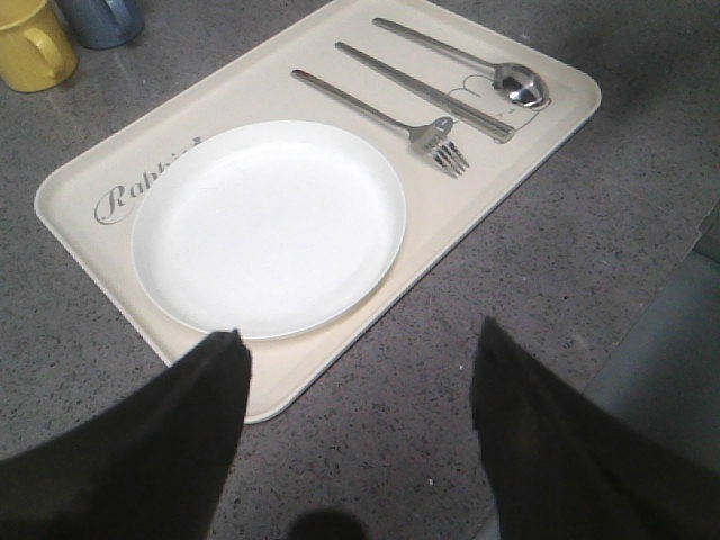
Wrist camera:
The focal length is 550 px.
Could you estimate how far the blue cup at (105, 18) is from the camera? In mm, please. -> Approximately 504 mm.
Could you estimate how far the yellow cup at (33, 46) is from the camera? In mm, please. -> Approximately 462 mm.
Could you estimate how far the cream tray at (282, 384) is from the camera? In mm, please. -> Approximately 320 mm.
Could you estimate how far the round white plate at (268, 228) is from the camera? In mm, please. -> Approximately 384 mm.
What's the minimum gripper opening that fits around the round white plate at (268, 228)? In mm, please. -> Best guess: 181 mm.
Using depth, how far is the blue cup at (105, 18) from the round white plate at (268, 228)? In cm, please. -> That's roughly 28.3 cm.
